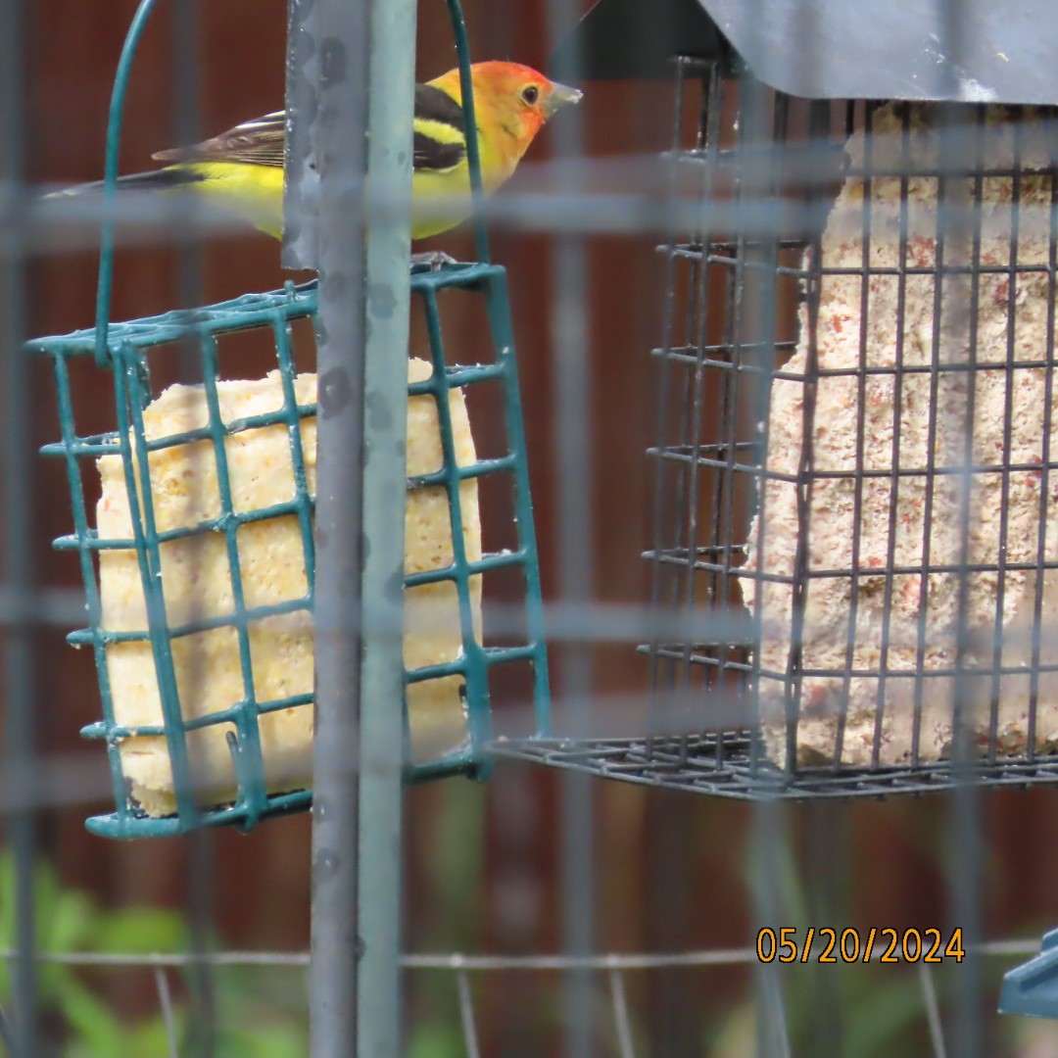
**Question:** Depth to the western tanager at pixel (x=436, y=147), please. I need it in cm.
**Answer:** Approximately 80.6 cm.

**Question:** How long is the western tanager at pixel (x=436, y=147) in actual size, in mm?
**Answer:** Approximately 160 mm.

